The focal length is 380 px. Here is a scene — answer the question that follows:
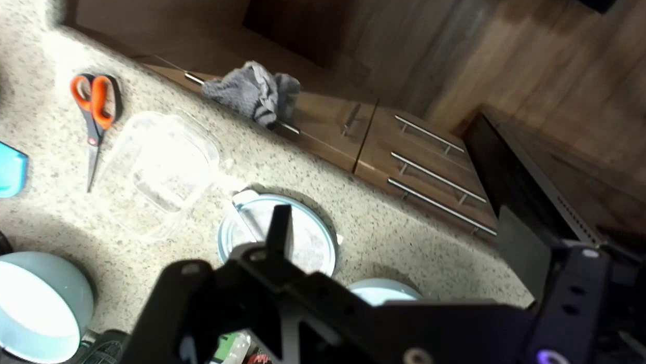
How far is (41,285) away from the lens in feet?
2.191

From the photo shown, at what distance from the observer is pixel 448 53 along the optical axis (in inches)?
47.73

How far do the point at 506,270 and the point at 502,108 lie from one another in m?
0.861

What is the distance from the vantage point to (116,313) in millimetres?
738

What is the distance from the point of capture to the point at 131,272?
0.685 m

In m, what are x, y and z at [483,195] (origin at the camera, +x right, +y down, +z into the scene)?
(0.337, 0.028, 0.793)

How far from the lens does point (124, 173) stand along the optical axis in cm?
59.8

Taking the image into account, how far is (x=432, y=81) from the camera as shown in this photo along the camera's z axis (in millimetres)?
1255

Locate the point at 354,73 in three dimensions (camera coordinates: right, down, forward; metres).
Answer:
(0.109, -0.368, 1.293)

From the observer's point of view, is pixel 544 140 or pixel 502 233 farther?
pixel 544 140

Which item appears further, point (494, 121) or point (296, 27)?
point (296, 27)

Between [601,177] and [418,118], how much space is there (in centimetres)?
51.8

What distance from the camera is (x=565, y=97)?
3.904 ft

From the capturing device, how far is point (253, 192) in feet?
1.811

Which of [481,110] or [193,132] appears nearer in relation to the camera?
[193,132]

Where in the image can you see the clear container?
[163, 169]

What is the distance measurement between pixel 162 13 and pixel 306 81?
0.371m

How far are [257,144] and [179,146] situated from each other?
0.399ft
